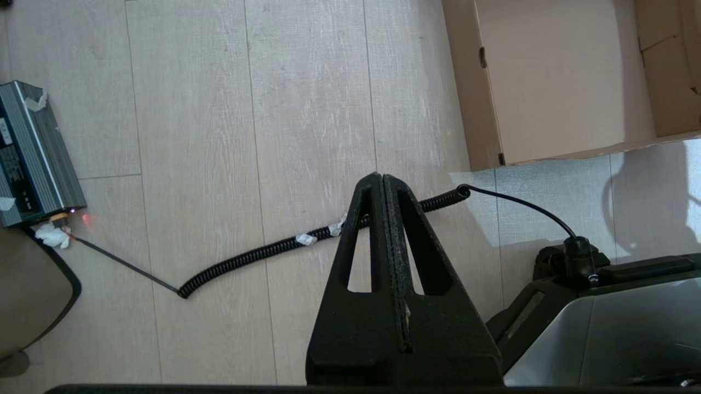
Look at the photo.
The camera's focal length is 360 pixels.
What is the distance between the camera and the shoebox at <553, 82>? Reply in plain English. Depth: 61.3 centimetres.
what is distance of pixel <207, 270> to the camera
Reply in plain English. Roughly 61.3 centimetres.
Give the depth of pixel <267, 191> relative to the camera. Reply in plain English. Looks like 62.5 centimetres.
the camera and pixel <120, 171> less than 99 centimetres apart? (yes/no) Yes
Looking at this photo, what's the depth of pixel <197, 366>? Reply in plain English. Its depth is about 62.9 centimetres.
